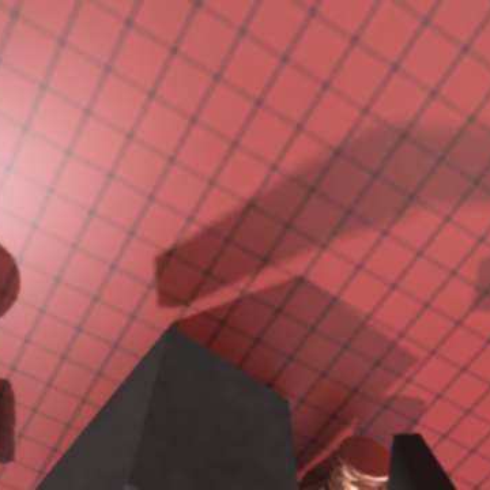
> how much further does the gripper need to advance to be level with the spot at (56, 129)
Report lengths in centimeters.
5cm
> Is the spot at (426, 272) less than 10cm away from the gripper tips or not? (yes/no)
yes
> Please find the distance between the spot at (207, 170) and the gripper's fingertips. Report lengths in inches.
3in
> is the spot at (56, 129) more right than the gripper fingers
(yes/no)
no
